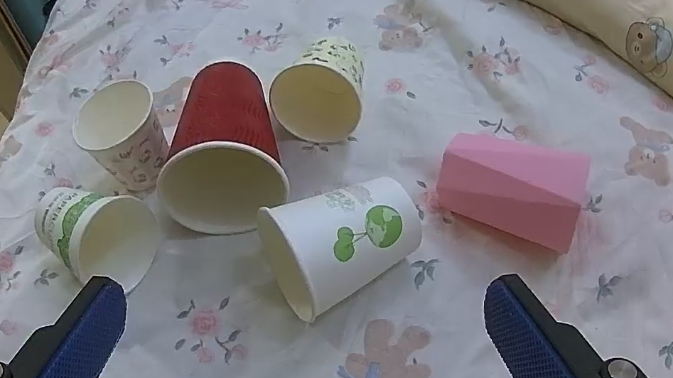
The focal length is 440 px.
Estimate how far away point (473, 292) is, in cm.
24.9
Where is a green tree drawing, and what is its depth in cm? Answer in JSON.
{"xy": [340, 241], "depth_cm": 22.7}
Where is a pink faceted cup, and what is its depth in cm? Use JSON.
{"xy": [511, 191], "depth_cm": 23.9}
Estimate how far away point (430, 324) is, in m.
0.241
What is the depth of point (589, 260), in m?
0.237
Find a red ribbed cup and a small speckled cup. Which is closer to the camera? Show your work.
Red ribbed cup: pixel (223, 152), depth ~ 26.3 cm
Small speckled cup: pixel (319, 99), depth ~ 32.3 cm
Comparison: 26.3 < 32.3
Answer: red ribbed cup
